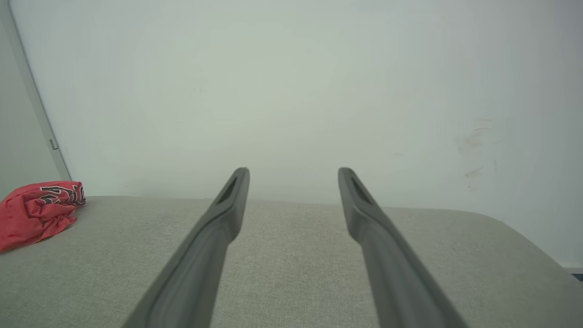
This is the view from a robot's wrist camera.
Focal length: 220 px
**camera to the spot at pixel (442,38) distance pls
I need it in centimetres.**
51.3

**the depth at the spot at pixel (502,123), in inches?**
21.5

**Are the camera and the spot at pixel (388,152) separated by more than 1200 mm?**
No.

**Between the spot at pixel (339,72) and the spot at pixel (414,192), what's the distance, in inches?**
15.8

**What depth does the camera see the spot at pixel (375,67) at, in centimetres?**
55.4

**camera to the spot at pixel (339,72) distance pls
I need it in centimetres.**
57.1

